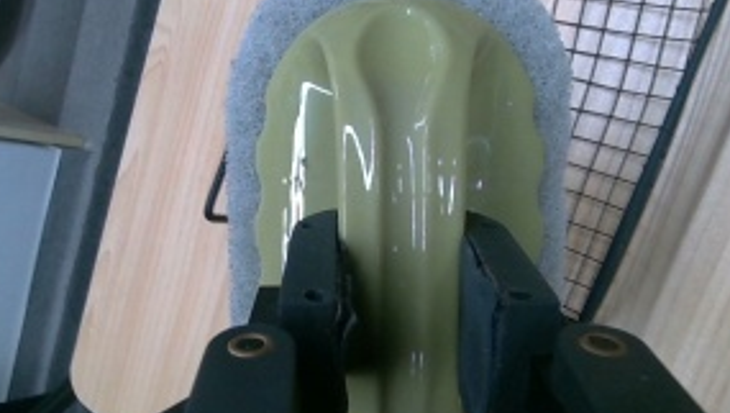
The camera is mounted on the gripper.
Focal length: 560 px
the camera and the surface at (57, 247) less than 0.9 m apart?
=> no
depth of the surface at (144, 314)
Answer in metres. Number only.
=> 0.42
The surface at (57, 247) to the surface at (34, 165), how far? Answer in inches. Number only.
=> 9
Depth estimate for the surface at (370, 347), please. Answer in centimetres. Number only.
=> 9
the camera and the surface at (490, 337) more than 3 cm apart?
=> yes
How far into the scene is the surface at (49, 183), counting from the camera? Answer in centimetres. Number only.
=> 136
